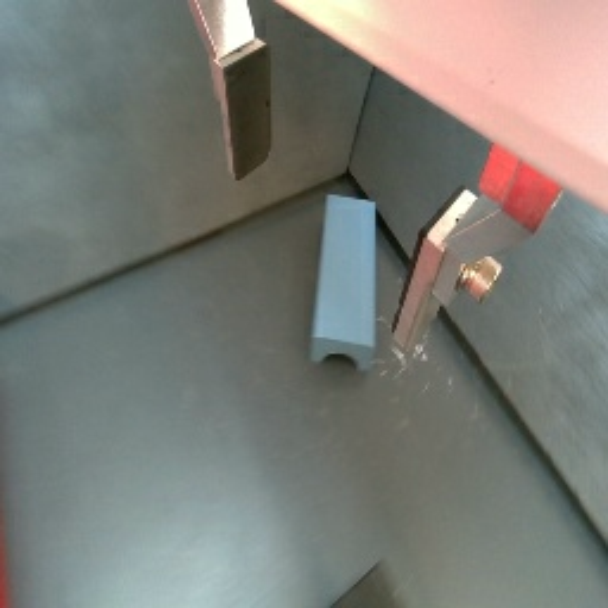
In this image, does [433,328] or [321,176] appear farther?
[321,176]

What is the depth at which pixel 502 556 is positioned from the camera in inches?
7.80

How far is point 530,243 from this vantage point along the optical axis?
23.2 centimetres

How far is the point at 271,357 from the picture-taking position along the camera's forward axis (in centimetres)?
24.7

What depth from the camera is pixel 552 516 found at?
20.9cm

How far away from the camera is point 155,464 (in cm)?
21.3

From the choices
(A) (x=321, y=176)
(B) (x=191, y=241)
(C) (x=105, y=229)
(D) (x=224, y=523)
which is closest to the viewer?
(D) (x=224, y=523)

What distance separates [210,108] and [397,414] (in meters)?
0.209

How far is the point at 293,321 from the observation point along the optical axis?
26.1cm

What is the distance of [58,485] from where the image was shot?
205mm

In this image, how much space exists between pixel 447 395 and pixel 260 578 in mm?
141

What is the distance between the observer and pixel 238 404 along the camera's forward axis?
231 millimetres

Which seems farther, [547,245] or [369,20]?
[547,245]

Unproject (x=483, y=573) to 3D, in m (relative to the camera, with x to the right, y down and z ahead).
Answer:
(0.098, 0.106, 0.194)

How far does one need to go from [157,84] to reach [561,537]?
329 mm

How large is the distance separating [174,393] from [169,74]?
0.166m

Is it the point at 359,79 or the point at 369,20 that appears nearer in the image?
the point at 369,20

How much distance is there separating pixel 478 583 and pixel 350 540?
0.223ft

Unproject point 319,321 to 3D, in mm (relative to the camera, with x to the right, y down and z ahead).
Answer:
(14, 7, 234)

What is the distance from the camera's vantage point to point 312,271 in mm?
282

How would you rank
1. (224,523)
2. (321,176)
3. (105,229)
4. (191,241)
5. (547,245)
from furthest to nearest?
(321,176)
(191,241)
(105,229)
(547,245)
(224,523)

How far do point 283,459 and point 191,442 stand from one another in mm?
55

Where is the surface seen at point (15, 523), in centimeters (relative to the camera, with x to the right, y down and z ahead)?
(-14.9, 8.6, 19.5)
